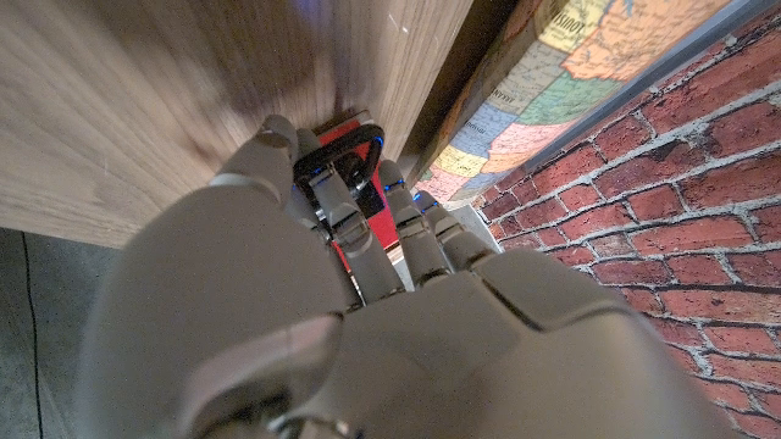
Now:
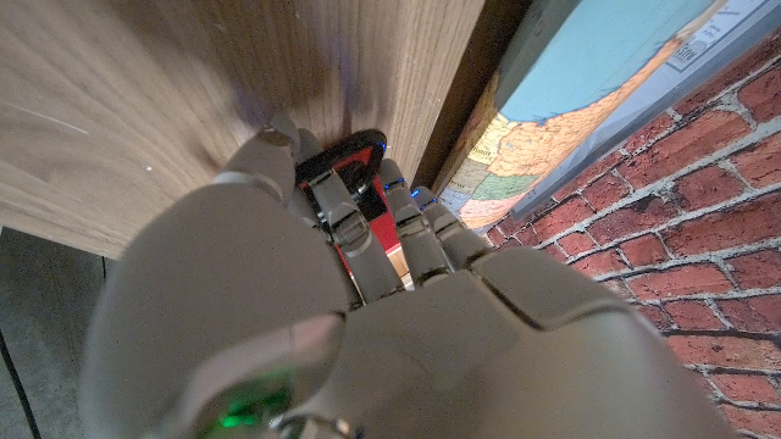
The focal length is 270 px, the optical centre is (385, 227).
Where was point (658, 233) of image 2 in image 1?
[675, 184]
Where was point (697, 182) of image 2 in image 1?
[737, 122]
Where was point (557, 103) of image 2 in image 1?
out of view
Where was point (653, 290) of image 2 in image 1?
[658, 245]
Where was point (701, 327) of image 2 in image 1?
[704, 282]
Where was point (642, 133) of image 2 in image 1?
[685, 65]
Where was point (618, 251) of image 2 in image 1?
[624, 205]
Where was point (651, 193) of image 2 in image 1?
[676, 138]
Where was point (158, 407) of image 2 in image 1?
on the gripper
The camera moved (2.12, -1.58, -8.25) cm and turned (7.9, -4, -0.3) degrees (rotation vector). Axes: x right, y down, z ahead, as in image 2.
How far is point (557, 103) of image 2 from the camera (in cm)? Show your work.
Match in image 1: out of view, so can't triangulate
Depth ≈ 16.7 cm
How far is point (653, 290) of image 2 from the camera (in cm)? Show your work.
Match in image 1: (658, 245)
Lens distortion: small
Corrected for the turn = (658, 245) rotated by (-7.9, 4, 0.3) degrees = (705, 288)
Disparity in x = 705 − 653 = 52 px
Pixels from centre = 705 − 385 = 320 px
Depth = (focal length × move right − pixels from centre × move ahead) ÷ disparity = (270 × 2.12 − 320 × (-8.25)) ÷ 52 = (572.4 − (-2640)) ÷ 52 = 3212.4 ÷ 52 = 61.8 cm
